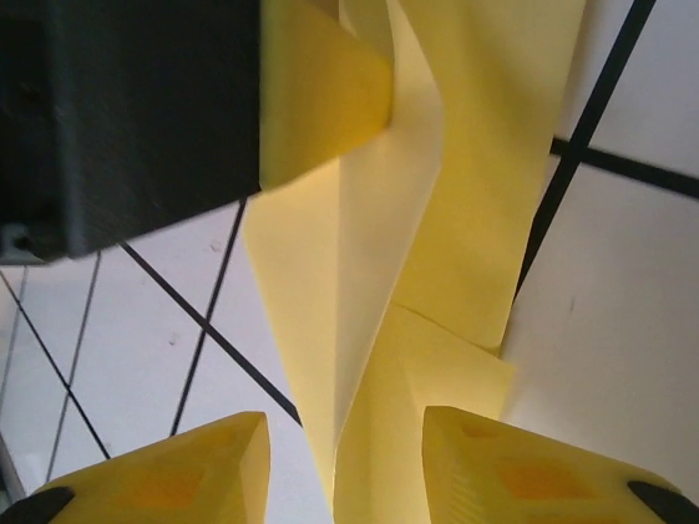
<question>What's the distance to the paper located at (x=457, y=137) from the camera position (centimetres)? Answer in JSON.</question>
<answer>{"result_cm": 12.0}</answer>
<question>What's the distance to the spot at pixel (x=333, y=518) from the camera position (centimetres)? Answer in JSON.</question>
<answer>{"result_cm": 14.5}</answer>
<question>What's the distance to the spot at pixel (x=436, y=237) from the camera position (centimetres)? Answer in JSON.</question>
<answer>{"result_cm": 12.4}</answer>
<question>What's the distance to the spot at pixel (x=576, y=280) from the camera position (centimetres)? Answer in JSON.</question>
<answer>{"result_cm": 10.5}</answer>
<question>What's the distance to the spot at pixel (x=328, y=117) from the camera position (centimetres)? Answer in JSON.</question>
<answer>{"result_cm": 9.2}</answer>
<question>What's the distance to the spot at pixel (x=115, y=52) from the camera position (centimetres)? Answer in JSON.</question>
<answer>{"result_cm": 7.0}</answer>
